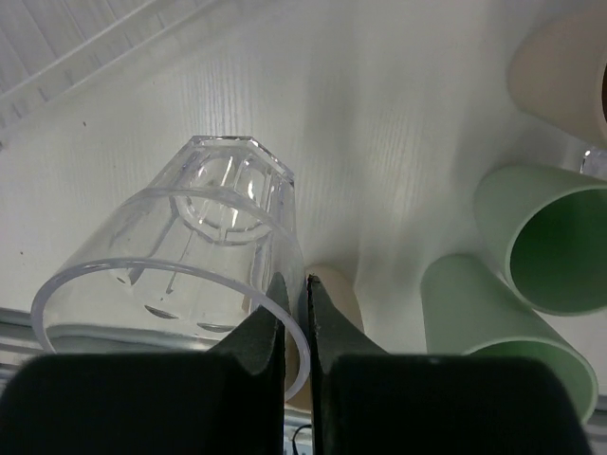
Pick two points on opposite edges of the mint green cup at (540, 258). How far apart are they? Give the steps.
Real size ≈ 8.9 cm
Edge pixels: (540, 166), (540, 310)
Size in pixels = 310 - 166 = 144 px
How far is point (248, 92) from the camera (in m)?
0.29
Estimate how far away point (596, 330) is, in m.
0.33
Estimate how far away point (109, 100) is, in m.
0.30
